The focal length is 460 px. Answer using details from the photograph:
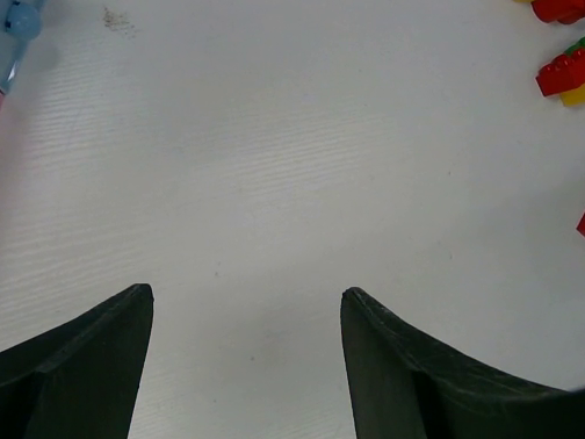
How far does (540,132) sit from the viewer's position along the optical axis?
1.343ft

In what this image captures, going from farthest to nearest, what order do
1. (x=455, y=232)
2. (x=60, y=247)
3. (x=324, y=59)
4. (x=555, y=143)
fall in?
1. (x=555, y=143)
2. (x=455, y=232)
3. (x=324, y=59)
4. (x=60, y=247)

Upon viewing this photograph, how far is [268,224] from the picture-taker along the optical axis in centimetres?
32.6

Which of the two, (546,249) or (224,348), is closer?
(224,348)

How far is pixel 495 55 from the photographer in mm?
390

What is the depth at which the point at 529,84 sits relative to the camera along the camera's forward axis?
40.3cm

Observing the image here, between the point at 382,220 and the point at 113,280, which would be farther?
the point at 382,220

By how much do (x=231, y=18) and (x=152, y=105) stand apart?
8.1 centimetres

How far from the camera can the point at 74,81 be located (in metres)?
0.279

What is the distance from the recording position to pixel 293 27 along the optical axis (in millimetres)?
328

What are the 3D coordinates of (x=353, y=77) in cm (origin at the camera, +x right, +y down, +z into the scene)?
(4.5, -10.5, 34.6)

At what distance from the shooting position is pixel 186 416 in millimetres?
308

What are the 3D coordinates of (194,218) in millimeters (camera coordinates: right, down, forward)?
(-67, 0, 307)

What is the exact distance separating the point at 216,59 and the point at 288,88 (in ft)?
0.177

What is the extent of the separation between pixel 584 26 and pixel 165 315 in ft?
1.413

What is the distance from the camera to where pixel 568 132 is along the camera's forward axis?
0.420m

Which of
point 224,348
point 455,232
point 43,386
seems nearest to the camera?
point 43,386

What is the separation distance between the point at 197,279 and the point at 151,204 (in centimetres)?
6.0

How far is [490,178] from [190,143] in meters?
0.250

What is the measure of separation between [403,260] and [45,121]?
0.274m

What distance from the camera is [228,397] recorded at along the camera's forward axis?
31.9 centimetres

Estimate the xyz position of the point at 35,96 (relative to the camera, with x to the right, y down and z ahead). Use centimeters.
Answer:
(-15.9, -7.6, 27.1)

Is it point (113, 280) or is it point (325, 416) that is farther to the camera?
point (325, 416)
